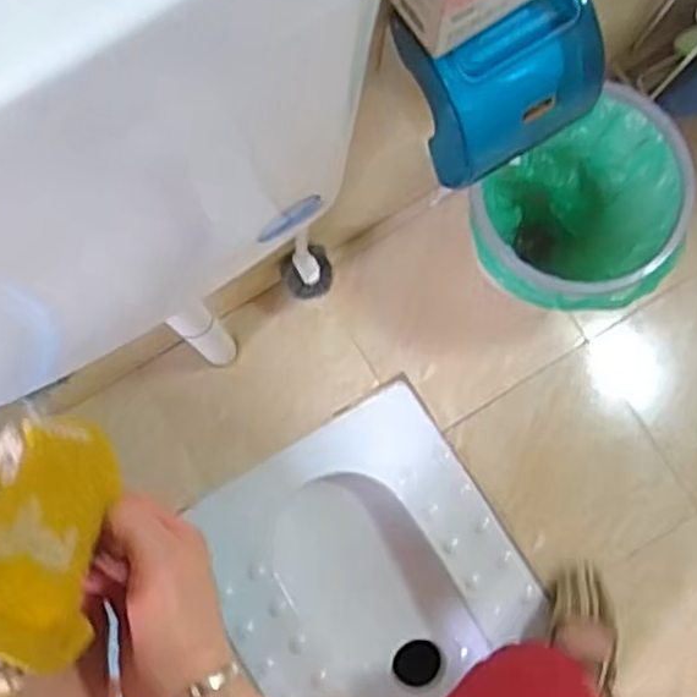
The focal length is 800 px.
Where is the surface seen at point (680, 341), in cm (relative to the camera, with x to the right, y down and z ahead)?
(50.0, -1.0, 122.9)

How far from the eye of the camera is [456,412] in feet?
3.964

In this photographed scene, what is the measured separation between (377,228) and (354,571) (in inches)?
20.60

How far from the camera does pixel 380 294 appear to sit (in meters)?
1.222

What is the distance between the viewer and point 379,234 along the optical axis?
122.5 centimetres

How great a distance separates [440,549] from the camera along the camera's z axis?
118.2cm

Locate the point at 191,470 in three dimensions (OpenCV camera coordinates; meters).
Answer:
(-0.232, 0.179, 1.170)

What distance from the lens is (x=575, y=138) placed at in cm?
106.0

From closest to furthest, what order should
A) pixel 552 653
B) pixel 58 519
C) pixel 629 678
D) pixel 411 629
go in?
pixel 58 519, pixel 552 653, pixel 629 678, pixel 411 629

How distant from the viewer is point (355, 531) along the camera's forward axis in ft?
3.936

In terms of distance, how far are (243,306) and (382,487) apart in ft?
1.107

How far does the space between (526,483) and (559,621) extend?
19.9 cm

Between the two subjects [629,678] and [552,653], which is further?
[629,678]

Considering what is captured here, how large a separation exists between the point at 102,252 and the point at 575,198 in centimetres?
85.6

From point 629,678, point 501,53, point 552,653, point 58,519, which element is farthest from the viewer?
point 629,678

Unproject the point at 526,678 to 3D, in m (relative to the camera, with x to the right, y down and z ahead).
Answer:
(0.194, 0.361, 0.874)

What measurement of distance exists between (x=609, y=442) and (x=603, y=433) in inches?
0.61

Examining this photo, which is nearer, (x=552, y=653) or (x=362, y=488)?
(x=552, y=653)

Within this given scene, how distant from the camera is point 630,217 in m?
1.058

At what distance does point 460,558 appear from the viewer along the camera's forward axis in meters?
1.181

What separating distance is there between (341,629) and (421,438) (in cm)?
32.6

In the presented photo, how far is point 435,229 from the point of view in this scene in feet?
4.024

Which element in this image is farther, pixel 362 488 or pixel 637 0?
pixel 362 488
